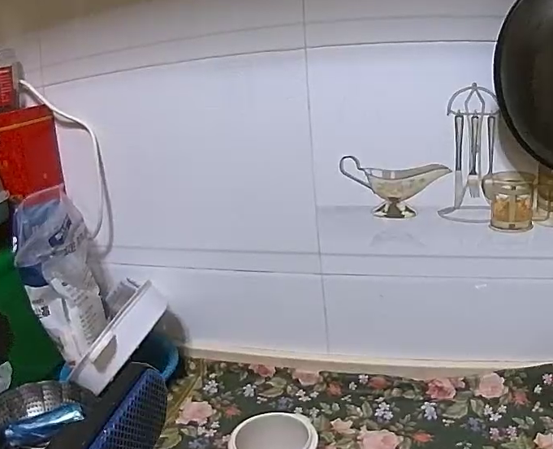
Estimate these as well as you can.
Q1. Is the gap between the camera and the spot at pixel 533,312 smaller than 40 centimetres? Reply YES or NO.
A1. NO

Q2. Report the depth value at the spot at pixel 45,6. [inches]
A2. Somewhere near 27 inches.

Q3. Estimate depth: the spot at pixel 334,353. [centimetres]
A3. It's roughly 71 centimetres from the lens.

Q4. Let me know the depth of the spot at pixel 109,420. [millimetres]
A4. 94 millimetres.

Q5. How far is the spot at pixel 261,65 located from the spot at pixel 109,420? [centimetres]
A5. That's roughly 57 centimetres.

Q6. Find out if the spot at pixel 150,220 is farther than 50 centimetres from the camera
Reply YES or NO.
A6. YES

